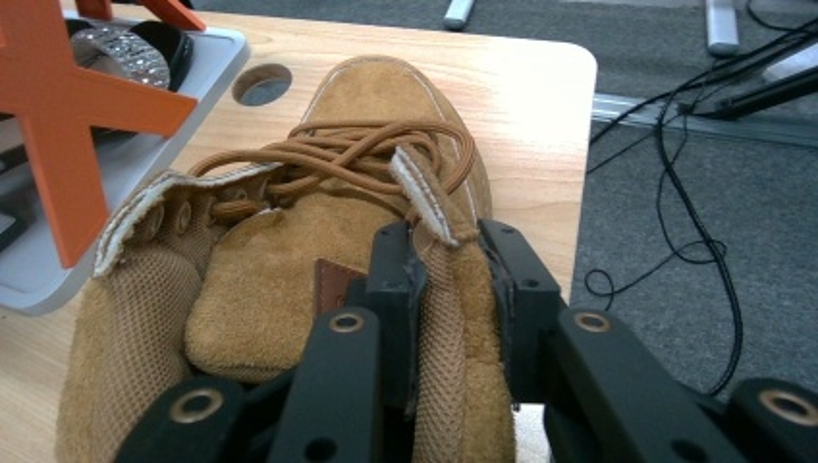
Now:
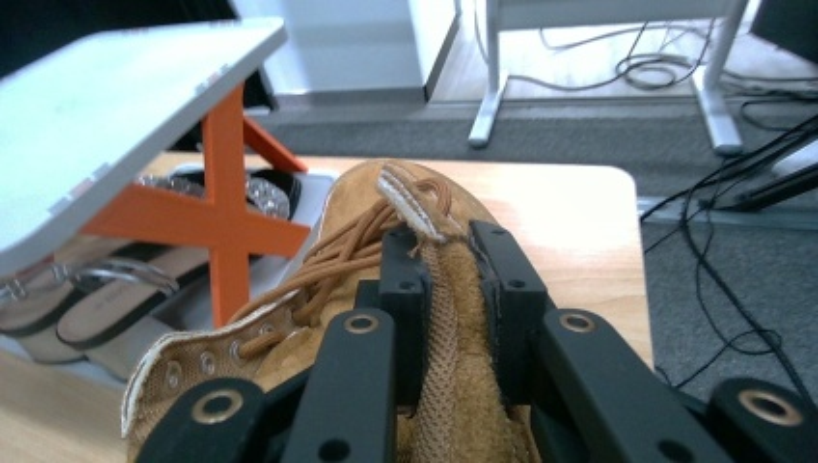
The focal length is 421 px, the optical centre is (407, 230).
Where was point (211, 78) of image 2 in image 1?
out of view
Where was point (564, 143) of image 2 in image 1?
[548, 30]
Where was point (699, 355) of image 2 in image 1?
[645, 262]
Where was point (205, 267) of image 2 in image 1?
hidden
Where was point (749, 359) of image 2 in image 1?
[691, 268]
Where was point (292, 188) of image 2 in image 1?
[178, 48]
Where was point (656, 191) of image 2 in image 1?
[637, 92]
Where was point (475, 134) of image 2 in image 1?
[452, 13]
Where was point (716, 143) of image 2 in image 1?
[712, 41]
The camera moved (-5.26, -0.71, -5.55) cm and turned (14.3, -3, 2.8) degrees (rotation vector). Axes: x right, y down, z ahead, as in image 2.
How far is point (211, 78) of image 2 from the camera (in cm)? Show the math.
Same point in image 1: out of view, so can't triangulate
Depth by eye ≈ 27.1 cm
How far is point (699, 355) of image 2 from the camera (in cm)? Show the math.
Same point in image 1: (645, 262)
Lens distortion: small
Without the rotation = (645, 262) rotated by (-14.3, 3, -2.8) degrees = (692, 361)
Parallax in x = 692 - 699 = -7 px, too small to triangulate
Depth by eye ≈ 87.0 cm
